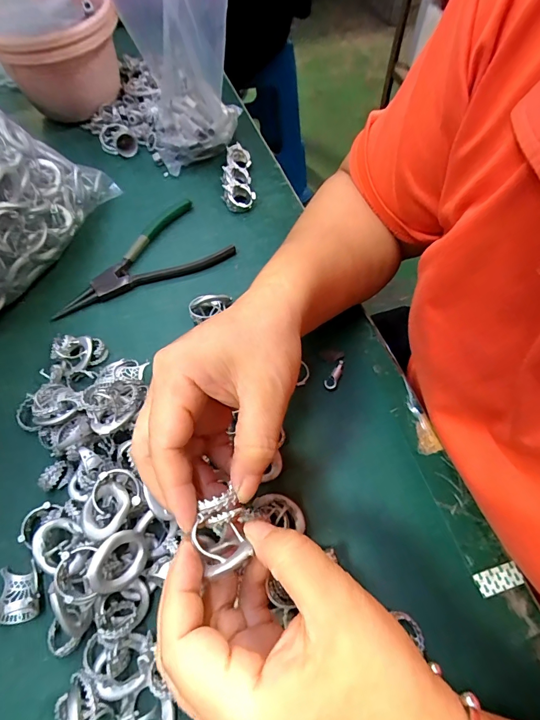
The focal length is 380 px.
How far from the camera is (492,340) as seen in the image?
21.2cm

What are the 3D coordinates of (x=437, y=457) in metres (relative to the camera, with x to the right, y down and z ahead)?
(0.119, 0.069, 0.271)

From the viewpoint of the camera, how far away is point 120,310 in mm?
341

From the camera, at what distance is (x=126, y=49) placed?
0.471m

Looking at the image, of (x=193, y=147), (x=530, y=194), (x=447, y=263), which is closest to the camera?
(x=530, y=194)

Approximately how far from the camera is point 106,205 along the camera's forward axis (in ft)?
1.319

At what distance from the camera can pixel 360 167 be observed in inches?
11.17

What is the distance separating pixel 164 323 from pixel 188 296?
1.30 inches

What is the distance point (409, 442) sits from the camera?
0.908 feet

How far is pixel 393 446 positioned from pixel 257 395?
0.142m

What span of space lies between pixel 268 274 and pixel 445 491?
0.188m

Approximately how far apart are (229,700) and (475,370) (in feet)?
0.644

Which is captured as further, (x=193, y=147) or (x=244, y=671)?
(x=193, y=147)

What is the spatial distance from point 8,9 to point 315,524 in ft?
1.611

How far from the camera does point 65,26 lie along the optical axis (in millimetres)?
360

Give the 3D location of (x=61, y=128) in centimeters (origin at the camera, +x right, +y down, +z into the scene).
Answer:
(-25.1, -27.8, 45.8)

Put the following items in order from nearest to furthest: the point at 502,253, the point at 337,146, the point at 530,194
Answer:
the point at 530,194 < the point at 502,253 < the point at 337,146

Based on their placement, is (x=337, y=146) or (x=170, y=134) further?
(x=337, y=146)

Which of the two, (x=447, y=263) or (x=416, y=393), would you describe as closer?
(x=447, y=263)

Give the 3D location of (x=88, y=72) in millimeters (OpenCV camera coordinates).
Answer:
(-197, -312, 413)

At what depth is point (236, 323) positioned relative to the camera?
7.50 inches

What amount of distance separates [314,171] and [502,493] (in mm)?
1408

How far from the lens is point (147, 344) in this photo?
0.330m
